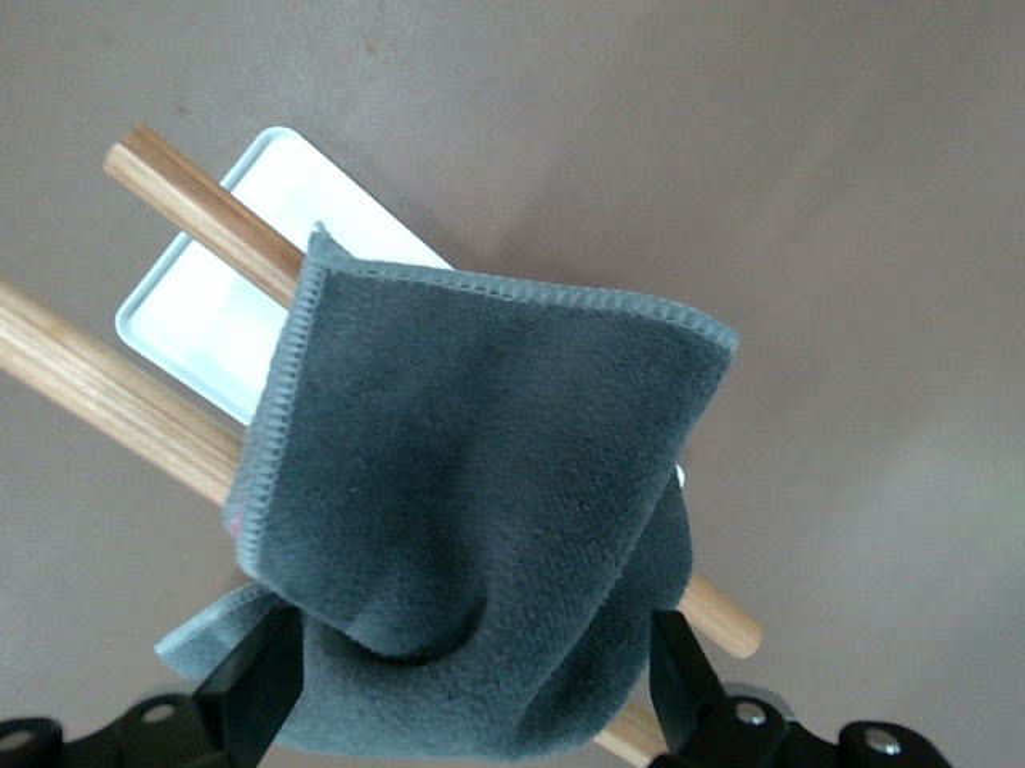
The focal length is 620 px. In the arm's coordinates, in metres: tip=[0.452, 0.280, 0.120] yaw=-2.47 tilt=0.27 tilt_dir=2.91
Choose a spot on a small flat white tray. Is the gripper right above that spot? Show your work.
Small flat white tray: at (194, 306)
Where the gripper would land: (478, 625)
Offset right in the picture ≈ -0.099 m
Offset up in the picture ≈ 0.070 m
Picture right, in the arm's axes = (cos(yaw), sin(yaw)) = (cos(-2.47), sin(-2.47)) = (-0.783, -0.622)
Picture up, in the arm's axes = (-sin(yaw), cos(yaw)) = (0.622, -0.783)
Move = offset right * picture right + offset up * picture up = -0.099 * (-0.783, -0.622) + 0.070 * (0.622, -0.783) = (0.121, 0.007) m
New position = tip + move = (0.452, 0.280) + (0.121, 0.007) = (0.573, 0.287) m
Distance to move = sqrt(0.121^2 + 0.007^2) = 0.121 m
Lined up (within 0.02 m)? 0.121 >= 0.02, so no
